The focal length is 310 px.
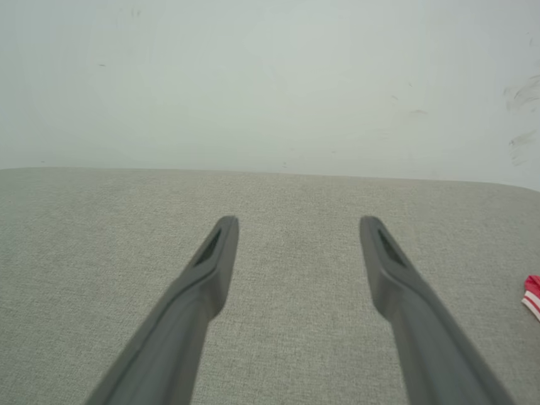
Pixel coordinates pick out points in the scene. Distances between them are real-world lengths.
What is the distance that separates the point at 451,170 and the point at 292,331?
1.794 ft

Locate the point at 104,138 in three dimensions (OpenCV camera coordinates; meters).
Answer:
(-0.389, -0.151, 0.756)

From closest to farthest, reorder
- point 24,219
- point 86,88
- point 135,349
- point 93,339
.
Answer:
point 135,349
point 93,339
point 24,219
point 86,88

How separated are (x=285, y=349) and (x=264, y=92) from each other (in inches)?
20.13

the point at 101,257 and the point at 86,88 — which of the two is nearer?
the point at 101,257

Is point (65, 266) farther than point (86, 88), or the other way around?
point (86, 88)

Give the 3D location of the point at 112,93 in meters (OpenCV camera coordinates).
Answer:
(-0.340, -0.237, 0.693)

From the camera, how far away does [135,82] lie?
67.0cm

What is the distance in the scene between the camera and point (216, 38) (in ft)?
1.943

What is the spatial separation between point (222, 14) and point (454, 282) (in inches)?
22.68

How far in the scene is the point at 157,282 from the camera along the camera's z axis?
312 mm

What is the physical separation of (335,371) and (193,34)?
0.613 m

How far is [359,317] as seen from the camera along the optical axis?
0.259 meters

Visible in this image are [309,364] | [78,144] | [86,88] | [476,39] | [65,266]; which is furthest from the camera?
[78,144]

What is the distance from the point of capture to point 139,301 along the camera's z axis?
0.294 metres

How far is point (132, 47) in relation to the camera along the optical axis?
634 millimetres

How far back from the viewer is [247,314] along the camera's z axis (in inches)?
10.66

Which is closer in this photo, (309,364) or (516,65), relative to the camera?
(309,364)

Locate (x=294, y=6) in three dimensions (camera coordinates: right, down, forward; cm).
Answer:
(4.3, -34.6, 54.0)

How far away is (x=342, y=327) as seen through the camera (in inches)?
9.93

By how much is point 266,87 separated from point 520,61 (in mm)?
465

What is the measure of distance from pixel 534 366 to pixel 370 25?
0.543 meters

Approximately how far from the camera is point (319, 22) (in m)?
0.543
